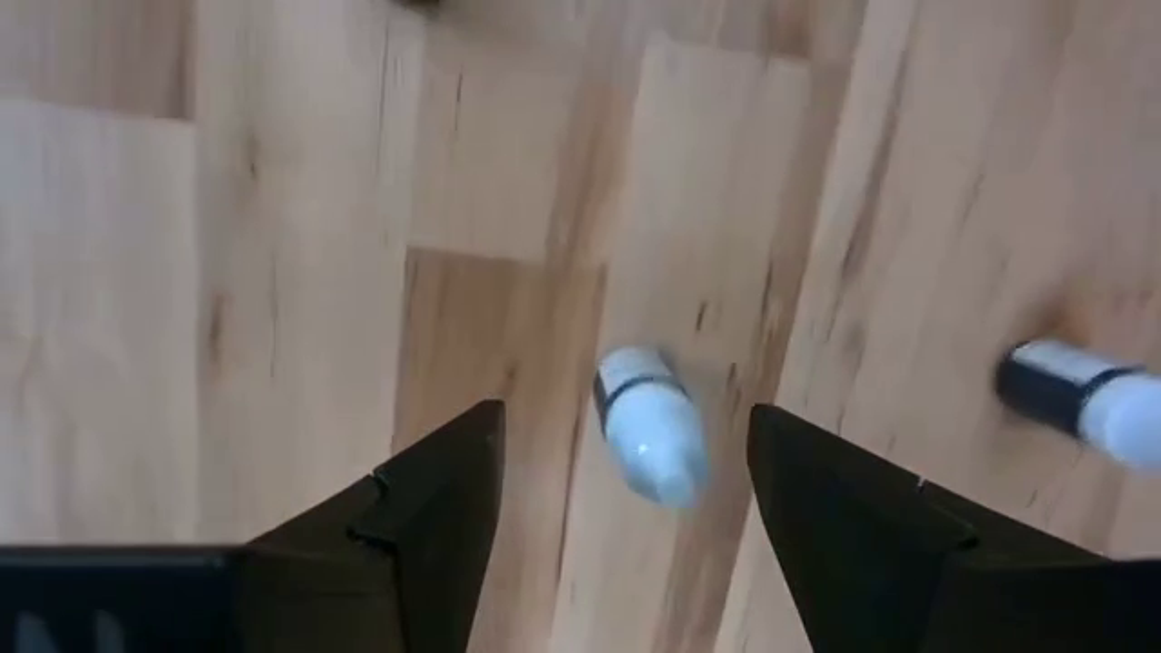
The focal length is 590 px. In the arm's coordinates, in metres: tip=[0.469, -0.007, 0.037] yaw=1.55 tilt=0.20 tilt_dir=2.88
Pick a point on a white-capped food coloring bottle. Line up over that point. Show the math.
White-capped food coloring bottle: at (646, 421)
Going straight down, the gripper lands at: (639, 434)
Gap right in the image ≈ 0.000 m
Gap up in the image ≈ 0.004 m
Image right, in the arm's axes = (cos(yaw), sin(yaw)) = (cos(1.55), sin(1.55)) = (0.021, 1.000)
Image up, in the arm's axes = (-sin(yaw), cos(yaw)) = (-1.000, 0.021)
Move = gap right × image right + gap up × image up = 0.000 × (0.021, 1.000) + 0.004 × (-1.000, 0.021) = (-0.004, 0.000) m
Target = tip + move = (0.469, -0.007) + (-0.004, 0.000) = (0.465, -0.007) m
Length of the move = √((-0.004)² + 0.000²) = 0.004 m
Lined up to begin with (within 0.02 m)? 0.004 < 0.02, so yes
